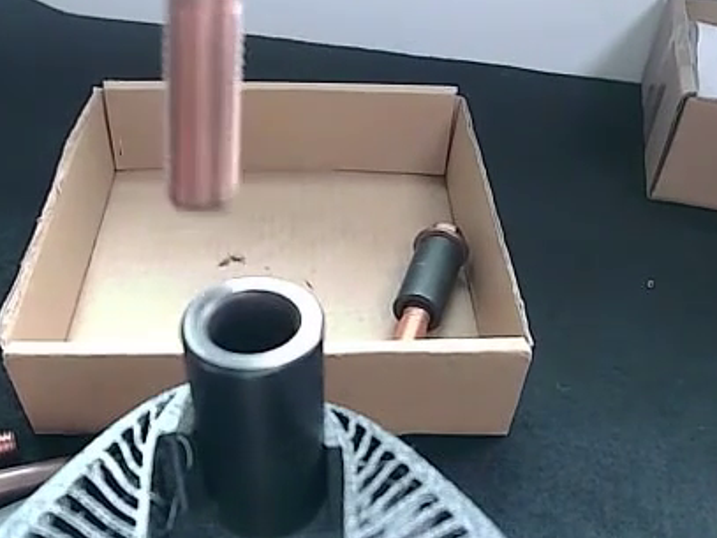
When the spot at (316, 427) and the spot at (20, 348) are compared by distance to the camera, the closer is the spot at (316, 427).
Of the spot at (288, 452) and the spot at (670, 344), the lower depth value goes to the spot at (288, 452).
The scene depth at the spot at (397, 205) is 13.9 inches.
